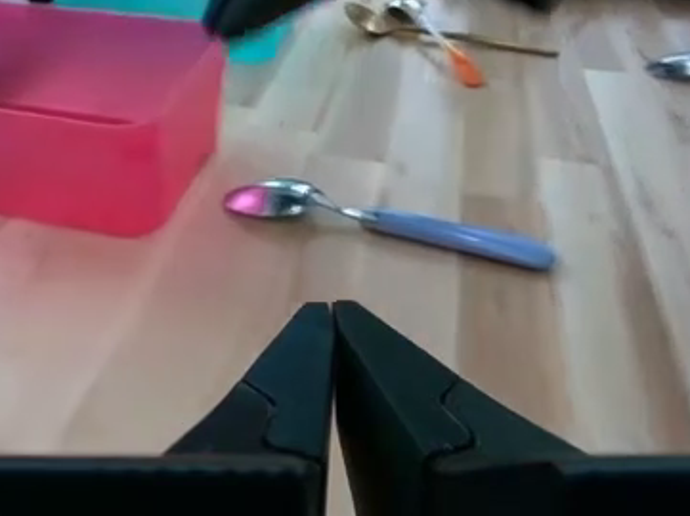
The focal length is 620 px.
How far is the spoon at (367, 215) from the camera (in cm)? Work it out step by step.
Actual size: about 16.0 cm
Edge pixels: (234, 190), (553, 250)
Size in the image = sqrt((553 - 234)^2 + (250 - 190)^2) = 325 px
Depth = focal length * actual size / size in the image = 620 * 16.0 / 325 = 30.5 cm
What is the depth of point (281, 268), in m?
0.29
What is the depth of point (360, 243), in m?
0.30
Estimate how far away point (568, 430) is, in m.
0.22
